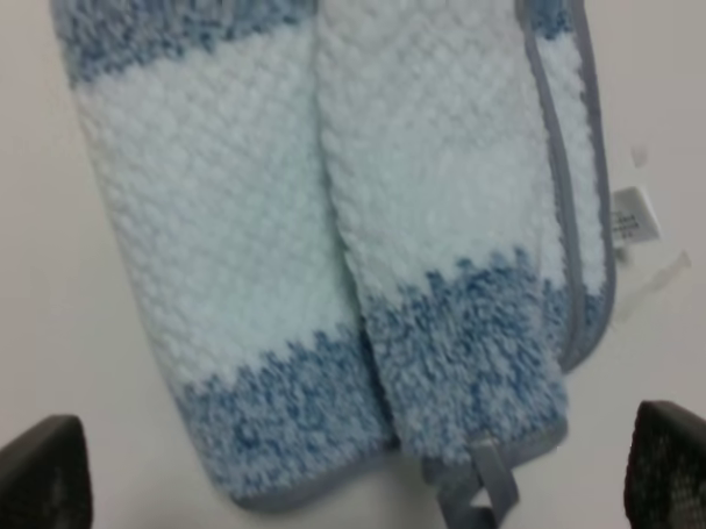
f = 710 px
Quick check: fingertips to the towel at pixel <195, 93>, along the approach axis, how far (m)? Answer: Something like 0.103 m.
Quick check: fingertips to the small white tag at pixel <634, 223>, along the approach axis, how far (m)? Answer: Something like 0.140 m.
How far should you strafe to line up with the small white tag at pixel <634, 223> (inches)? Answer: Close to 4.2 in right.
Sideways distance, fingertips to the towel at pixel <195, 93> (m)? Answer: Estimate: 0.038 m left.
